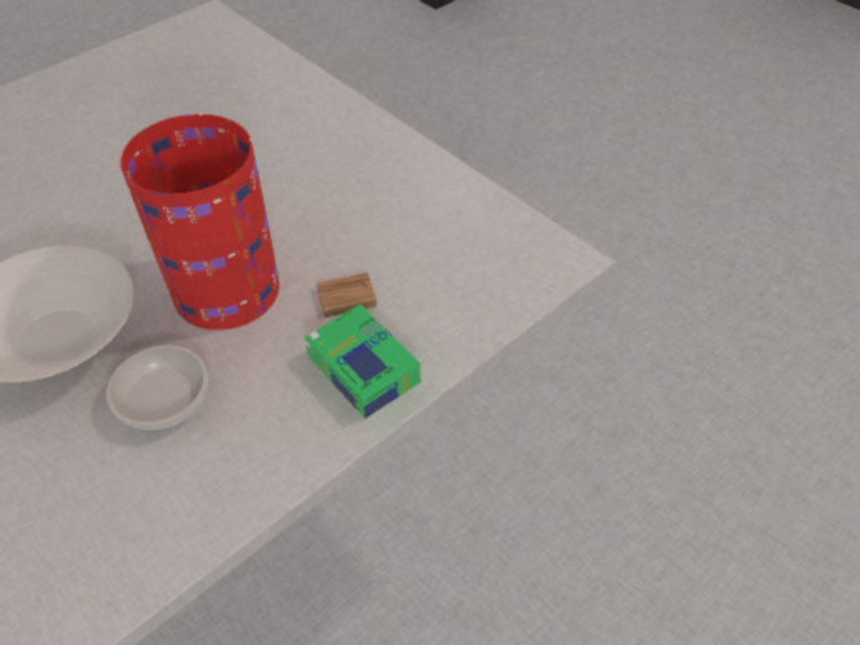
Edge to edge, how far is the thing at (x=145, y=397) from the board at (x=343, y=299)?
approximately 0.157 metres

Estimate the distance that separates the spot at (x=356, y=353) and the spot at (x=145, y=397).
approximately 0.246 metres

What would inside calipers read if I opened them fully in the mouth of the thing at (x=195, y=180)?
approximately 0.136 metres

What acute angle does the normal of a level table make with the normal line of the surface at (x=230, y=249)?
approximately 89 degrees

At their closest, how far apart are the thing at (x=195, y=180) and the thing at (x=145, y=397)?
approximately 0.052 metres

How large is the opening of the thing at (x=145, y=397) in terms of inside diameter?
approximately 0.102 metres

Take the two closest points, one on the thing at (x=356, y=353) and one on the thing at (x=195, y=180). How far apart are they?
approximately 0.090 metres

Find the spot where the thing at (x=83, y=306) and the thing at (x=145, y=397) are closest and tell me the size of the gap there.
approximately 0.027 metres

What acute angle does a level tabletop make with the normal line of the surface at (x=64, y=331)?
approximately 90 degrees

